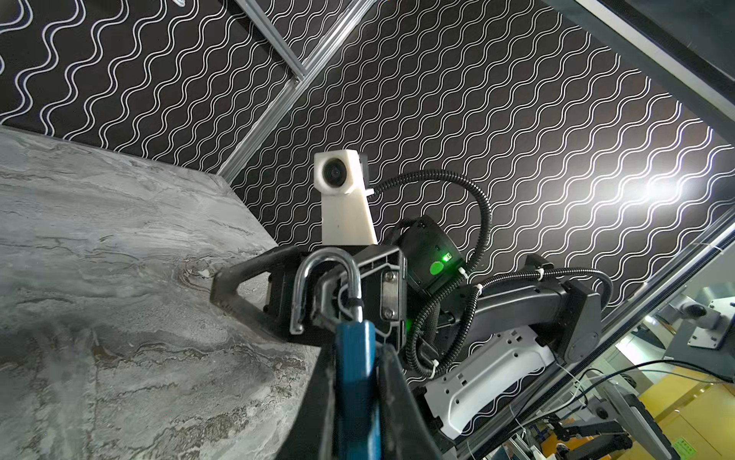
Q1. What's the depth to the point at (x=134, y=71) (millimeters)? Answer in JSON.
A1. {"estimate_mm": 489}

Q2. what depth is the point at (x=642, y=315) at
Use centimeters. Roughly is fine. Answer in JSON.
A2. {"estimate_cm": 58}

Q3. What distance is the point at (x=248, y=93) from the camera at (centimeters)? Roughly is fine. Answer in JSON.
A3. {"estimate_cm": 72}

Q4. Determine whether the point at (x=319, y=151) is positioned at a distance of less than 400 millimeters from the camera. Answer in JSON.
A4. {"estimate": false}

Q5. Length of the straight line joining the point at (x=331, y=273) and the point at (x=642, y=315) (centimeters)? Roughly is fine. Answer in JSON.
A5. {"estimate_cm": 82}

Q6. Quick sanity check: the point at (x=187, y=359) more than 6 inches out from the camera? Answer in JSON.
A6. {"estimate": true}

